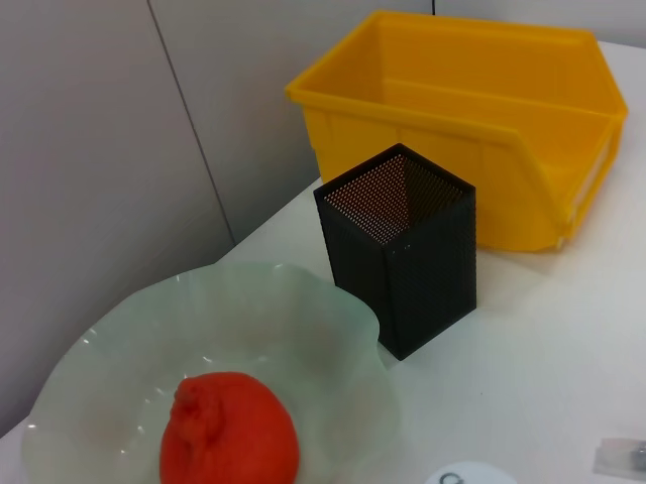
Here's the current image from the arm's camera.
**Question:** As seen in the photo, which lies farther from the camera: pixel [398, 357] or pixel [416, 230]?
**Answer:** pixel [398, 357]

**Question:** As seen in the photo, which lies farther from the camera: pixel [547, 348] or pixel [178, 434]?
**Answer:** pixel [547, 348]

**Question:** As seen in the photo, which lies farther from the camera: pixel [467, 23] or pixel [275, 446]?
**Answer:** pixel [467, 23]

